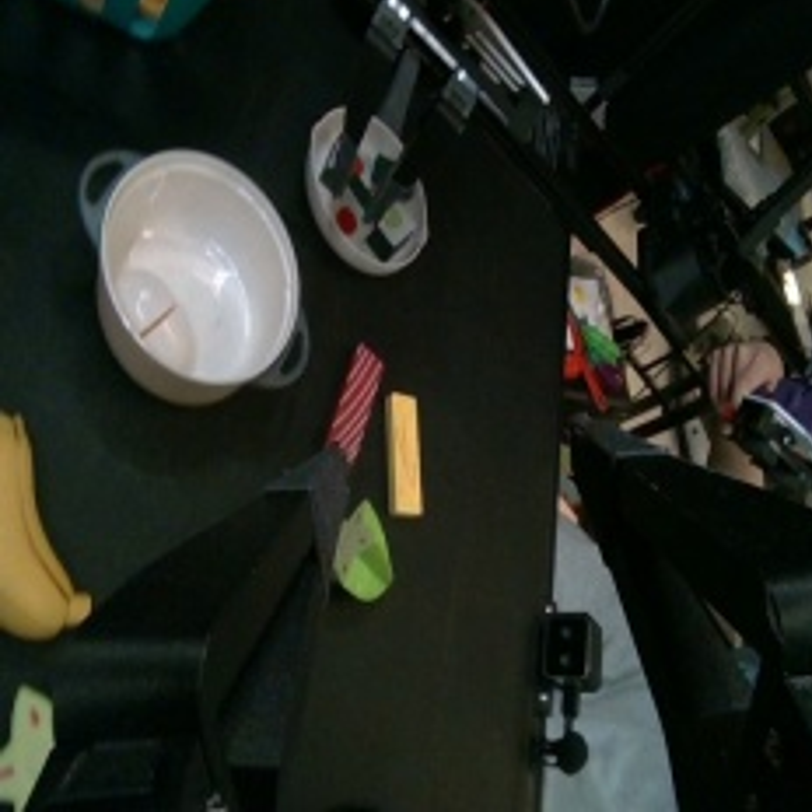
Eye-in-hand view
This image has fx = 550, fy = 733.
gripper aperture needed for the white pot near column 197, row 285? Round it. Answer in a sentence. My estimate is 12 cm.
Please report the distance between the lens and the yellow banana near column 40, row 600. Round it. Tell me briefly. 26 cm, roughly.
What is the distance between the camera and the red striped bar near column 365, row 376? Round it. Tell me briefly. 44 cm or so.
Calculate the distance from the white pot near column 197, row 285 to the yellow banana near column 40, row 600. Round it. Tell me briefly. About 17 cm, straight-line.
